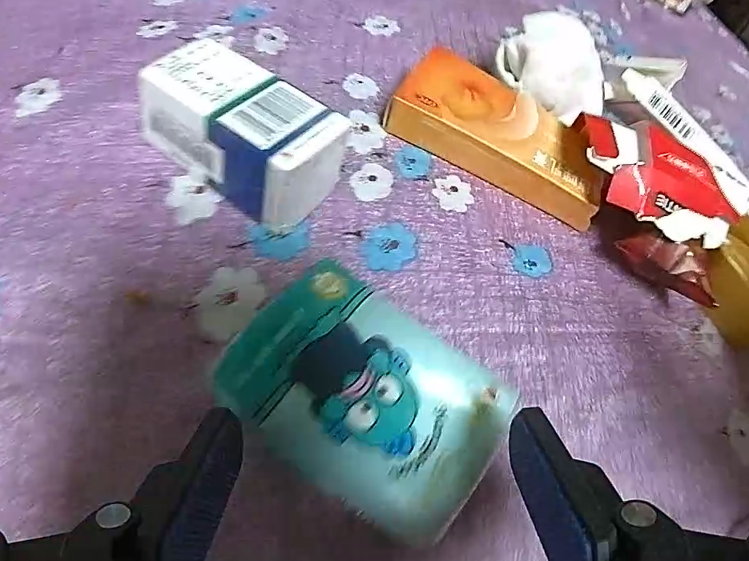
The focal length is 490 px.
Question: What's the physical length of the teal tissue pack?
(A) 7.7 cm
(B) 15.6 cm
Answer: (A)

Question: the depth at the teal tissue pack?
(A) 4.0 cm
(B) 7.2 cm
(C) 2.2 cm
(D) 12.9 cm
Answer: (D)

Question: In terms of depth, which comes first from the camera: the orange box at (448, 107) or the purple floral cloth?
(A) the purple floral cloth
(B) the orange box
Answer: (A)

